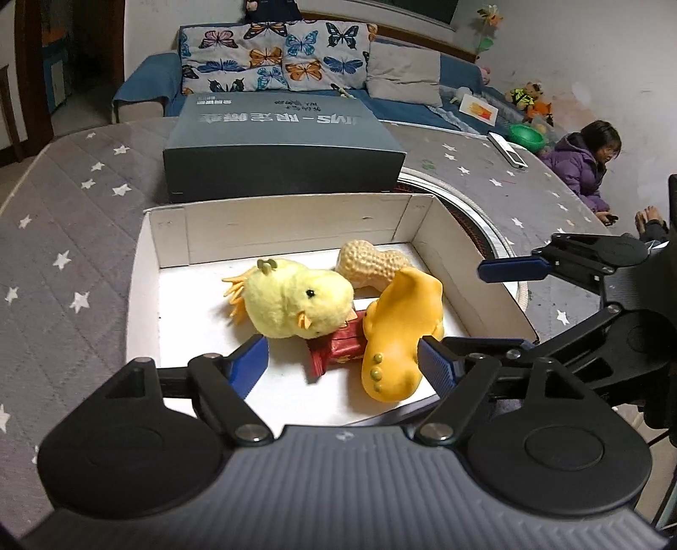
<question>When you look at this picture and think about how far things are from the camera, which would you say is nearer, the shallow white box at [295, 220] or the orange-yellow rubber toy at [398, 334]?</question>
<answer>the orange-yellow rubber toy</answer>
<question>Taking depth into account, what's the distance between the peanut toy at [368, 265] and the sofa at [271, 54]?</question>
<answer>The distance is about 1746 mm.</answer>
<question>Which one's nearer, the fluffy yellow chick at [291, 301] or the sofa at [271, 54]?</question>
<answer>The nearer one is the fluffy yellow chick.</answer>
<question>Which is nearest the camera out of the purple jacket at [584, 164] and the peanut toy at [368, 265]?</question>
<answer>I'd say the peanut toy.</answer>
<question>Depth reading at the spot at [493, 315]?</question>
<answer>I'd estimate 249 mm.</answer>
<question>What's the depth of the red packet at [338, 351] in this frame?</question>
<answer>About 214 mm from the camera.</answer>
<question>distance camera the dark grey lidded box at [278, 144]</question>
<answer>Depth: 311 mm.</answer>
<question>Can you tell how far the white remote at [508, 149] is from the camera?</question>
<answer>It's about 676 mm away.</answer>
